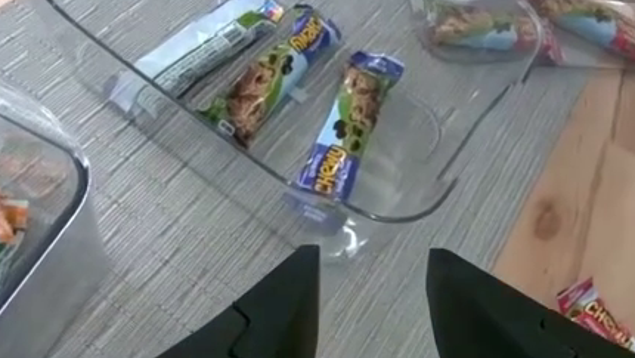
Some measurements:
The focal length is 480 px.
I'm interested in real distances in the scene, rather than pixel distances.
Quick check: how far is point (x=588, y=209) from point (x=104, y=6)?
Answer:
377 mm
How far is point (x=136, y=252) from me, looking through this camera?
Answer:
273 mm
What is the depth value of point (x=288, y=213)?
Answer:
298 mm
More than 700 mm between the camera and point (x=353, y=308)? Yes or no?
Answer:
no
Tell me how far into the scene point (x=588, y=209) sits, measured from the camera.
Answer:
341 mm
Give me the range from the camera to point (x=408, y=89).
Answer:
359 mm
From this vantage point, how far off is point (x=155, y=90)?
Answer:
298 mm
